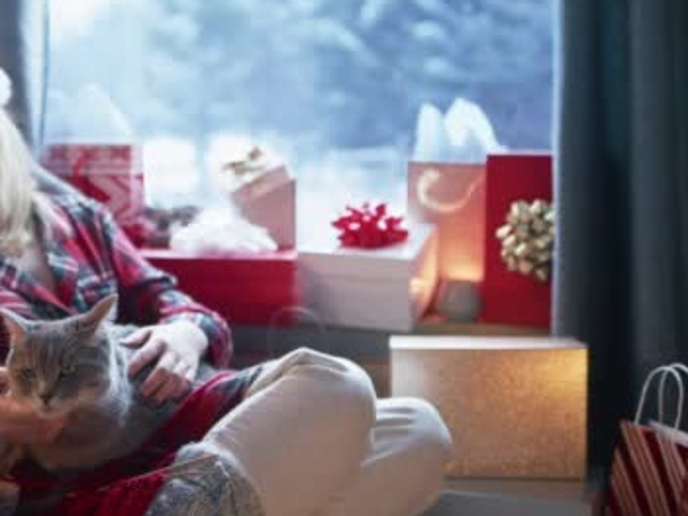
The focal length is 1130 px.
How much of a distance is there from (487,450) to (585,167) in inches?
19.9

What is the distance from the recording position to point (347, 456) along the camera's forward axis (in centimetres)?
160

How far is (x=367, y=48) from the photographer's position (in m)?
2.37

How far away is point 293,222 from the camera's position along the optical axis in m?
2.26

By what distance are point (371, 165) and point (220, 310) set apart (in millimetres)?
489

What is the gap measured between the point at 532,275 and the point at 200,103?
2.68 ft

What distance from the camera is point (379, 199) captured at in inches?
95.4

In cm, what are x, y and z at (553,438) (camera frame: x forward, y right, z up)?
(193, 35, -30)

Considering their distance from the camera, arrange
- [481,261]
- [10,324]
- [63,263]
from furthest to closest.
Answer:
[481,261], [63,263], [10,324]

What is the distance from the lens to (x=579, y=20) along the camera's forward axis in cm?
194

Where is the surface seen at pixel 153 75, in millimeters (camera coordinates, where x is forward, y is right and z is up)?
(2440, -414, 398)

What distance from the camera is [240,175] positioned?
2.24 meters

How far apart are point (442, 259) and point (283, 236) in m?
0.32

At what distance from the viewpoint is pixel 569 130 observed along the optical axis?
1.96 metres

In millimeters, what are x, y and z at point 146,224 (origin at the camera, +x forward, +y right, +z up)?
(2280, -402, 68)

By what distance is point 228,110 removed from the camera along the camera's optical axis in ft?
8.00

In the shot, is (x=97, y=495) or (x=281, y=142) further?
(x=281, y=142)

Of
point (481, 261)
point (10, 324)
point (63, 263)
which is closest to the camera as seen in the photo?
point (10, 324)

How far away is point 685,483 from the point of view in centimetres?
174

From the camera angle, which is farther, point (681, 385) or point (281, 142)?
point (281, 142)

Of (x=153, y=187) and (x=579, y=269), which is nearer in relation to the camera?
(x=579, y=269)

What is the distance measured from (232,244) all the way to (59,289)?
435 millimetres

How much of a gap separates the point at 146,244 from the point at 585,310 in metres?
0.87
